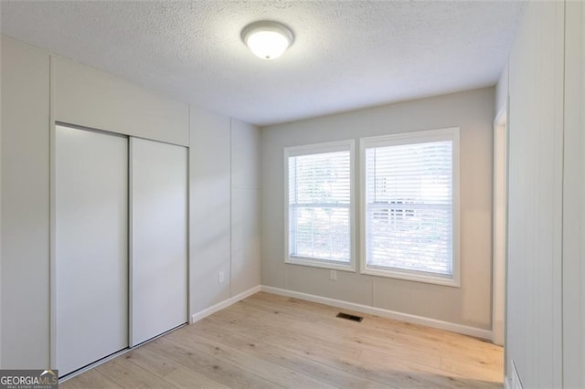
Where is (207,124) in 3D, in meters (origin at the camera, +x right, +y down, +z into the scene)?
(-1.07, -0.88, 3.37)

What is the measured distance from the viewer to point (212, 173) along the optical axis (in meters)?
3.45

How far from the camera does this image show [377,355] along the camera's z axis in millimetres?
2451

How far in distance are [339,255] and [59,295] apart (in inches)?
113

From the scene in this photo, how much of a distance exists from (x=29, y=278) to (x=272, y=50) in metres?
2.35

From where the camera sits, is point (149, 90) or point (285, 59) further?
point (149, 90)

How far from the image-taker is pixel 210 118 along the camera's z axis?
3418 mm

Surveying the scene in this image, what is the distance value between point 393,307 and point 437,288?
56 cm

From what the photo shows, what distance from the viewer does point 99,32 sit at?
1787 millimetres

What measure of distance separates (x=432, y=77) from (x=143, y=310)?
3575mm

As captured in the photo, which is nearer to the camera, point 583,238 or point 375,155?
point 583,238

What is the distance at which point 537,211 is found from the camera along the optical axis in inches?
52.0

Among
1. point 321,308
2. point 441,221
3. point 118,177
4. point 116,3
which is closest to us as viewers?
point 116,3

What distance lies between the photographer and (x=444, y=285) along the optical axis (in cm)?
292

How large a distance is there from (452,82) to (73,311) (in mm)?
3928

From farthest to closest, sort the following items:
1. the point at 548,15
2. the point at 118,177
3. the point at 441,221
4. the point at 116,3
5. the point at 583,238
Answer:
the point at 441,221 > the point at 118,177 > the point at 116,3 > the point at 548,15 > the point at 583,238

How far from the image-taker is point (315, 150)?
3.73 metres

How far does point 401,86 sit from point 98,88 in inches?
110

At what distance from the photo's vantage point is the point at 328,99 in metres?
3.02

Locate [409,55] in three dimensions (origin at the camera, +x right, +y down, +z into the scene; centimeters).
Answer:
(91, -109, 209)

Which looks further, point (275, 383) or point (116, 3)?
point (275, 383)

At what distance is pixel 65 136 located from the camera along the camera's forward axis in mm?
2148

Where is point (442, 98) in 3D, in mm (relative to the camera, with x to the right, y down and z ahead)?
(1645, -1055, 2932)
